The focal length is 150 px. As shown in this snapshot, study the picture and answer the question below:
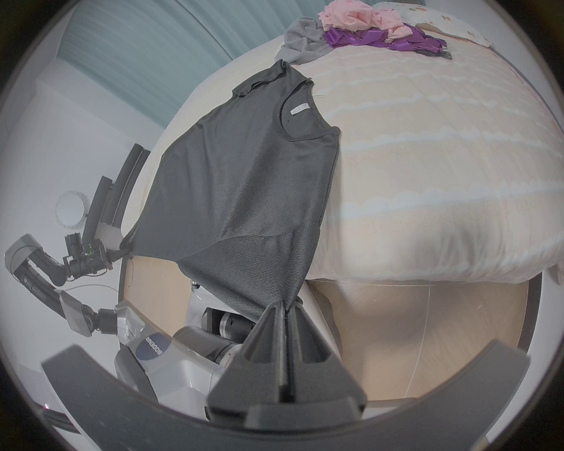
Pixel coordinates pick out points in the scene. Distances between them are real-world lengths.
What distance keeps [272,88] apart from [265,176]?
249mm

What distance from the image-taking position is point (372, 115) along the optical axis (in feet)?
0.501

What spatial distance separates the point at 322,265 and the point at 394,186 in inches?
4.10

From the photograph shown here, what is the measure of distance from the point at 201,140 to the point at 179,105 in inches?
86.59

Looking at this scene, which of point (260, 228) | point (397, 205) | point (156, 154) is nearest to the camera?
point (397, 205)

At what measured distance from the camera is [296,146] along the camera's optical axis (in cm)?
17.8

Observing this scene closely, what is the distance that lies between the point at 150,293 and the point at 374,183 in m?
1.741

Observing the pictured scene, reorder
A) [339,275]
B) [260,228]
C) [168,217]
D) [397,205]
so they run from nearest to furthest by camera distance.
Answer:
[397,205] < [339,275] < [260,228] < [168,217]

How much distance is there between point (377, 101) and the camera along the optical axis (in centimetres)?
15.4

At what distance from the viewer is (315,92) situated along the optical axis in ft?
0.694

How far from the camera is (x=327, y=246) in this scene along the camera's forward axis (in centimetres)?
14.2

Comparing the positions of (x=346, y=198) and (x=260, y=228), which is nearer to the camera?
(x=346, y=198)

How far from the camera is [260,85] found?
292 mm

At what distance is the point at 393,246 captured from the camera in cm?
11.6

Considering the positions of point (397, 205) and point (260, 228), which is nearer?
point (397, 205)

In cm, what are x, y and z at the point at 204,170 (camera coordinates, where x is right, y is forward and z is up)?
(-14.7, 25.9, 10.4)

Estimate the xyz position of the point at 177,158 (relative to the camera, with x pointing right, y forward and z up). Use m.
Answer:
(-0.286, 0.348, 0.184)

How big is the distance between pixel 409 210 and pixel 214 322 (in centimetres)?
54.6

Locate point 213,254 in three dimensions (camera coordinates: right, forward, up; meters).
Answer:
(-0.084, 0.176, -0.035)

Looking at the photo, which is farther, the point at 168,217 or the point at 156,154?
the point at 156,154

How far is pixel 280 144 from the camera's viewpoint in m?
0.190

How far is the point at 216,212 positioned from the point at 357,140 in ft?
0.666

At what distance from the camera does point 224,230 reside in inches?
7.15
